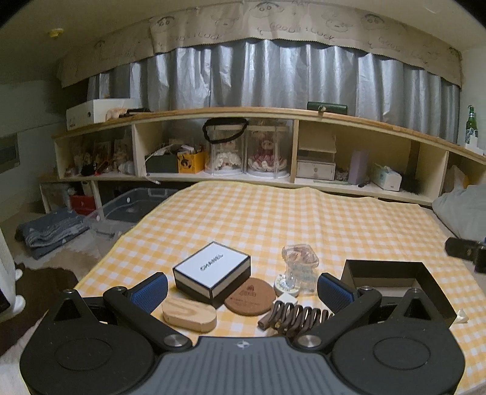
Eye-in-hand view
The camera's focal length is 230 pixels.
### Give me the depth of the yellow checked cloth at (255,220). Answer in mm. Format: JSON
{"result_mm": 654}

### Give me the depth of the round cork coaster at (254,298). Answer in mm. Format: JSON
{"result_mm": 398}

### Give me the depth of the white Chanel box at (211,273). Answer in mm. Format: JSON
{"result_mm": 383}

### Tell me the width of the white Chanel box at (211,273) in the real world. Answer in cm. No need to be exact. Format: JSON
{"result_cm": 13}

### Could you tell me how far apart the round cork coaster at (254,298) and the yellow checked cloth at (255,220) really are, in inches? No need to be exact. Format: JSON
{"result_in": 12}

